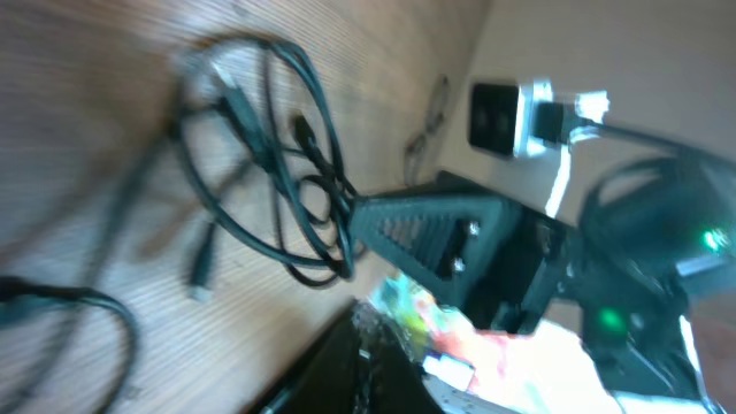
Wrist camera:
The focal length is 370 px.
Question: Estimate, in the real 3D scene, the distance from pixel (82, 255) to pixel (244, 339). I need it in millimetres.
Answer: 198

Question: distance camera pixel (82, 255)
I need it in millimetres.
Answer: 161

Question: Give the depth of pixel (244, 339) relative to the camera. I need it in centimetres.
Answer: 33.3

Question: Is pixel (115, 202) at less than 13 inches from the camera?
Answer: yes

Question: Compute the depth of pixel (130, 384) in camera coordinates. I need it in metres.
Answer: 0.218

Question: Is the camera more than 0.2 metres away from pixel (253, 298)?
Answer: yes

